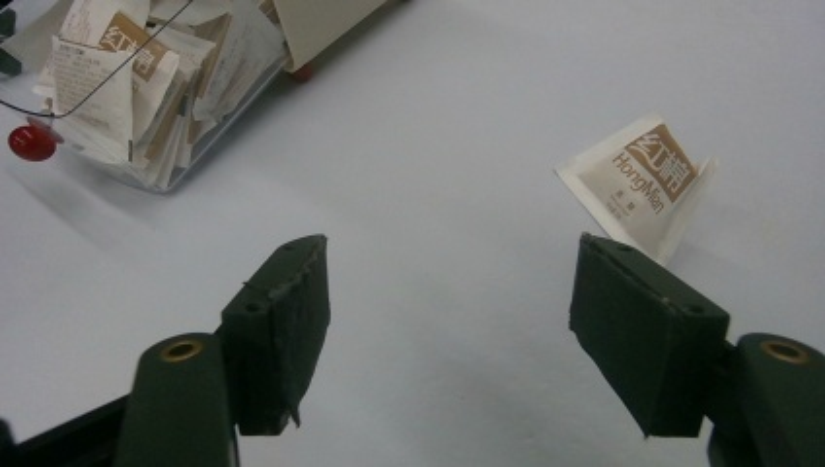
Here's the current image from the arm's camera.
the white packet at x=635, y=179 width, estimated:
4 cm.
